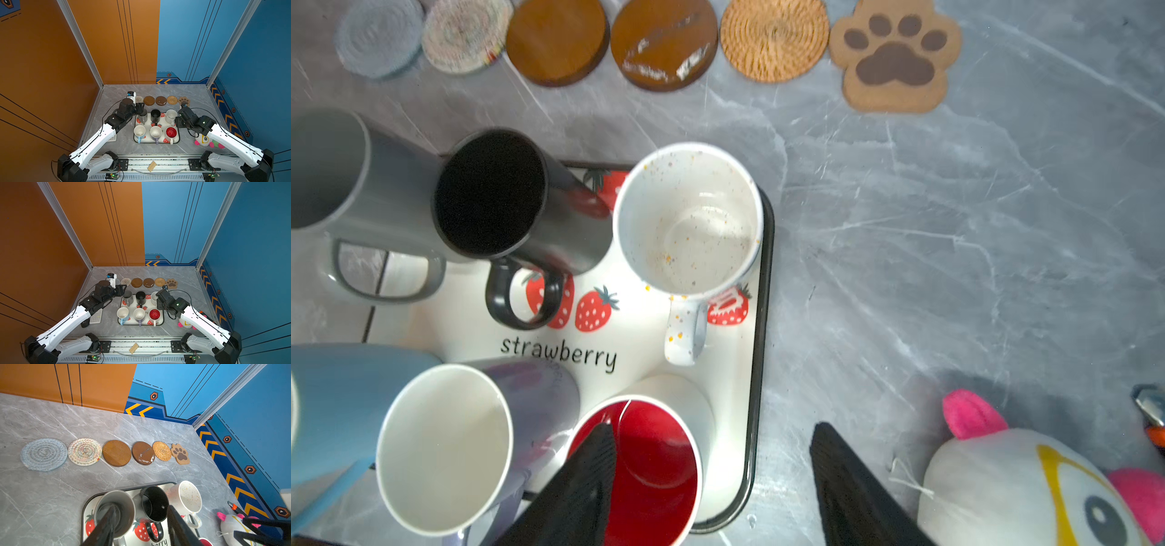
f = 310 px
**What's the range from the camera to the tray at (x=736, y=358) (inches)? Leave out the unit.**
10.0

**Relative to my fingertips, how far to the side is the tray at (x=736, y=358) (inches)?**
0.7 right

